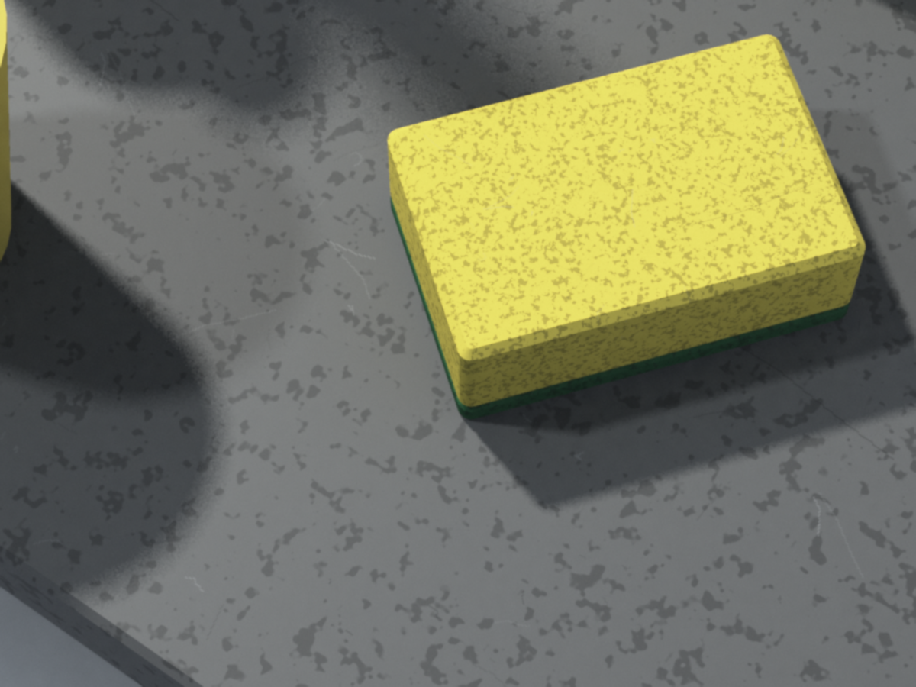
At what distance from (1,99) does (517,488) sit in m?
0.147

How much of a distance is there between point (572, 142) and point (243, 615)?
0.435 feet

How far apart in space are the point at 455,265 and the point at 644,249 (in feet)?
0.142

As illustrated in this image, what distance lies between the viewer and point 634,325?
0.586 meters

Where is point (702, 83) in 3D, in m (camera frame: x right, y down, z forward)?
(0.057, -0.061, 0.608)

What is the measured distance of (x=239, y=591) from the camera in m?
0.587

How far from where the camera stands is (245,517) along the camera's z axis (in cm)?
59.5

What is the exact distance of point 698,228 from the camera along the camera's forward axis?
1.938 ft

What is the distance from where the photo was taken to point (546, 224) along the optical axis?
0.591 meters

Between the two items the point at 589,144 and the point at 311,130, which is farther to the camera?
the point at 311,130

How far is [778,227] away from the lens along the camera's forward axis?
0.591 meters

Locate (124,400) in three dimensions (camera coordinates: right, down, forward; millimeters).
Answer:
(-78, 13, 609)

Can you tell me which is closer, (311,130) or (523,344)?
(523,344)

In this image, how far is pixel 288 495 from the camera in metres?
0.598

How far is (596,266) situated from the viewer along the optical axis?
0.586m

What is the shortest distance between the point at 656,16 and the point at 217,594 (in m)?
0.189

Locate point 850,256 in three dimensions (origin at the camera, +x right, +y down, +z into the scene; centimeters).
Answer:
(8.9, -2.0, 58.9)

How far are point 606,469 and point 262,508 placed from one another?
80 mm

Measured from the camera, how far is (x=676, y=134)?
1.975ft
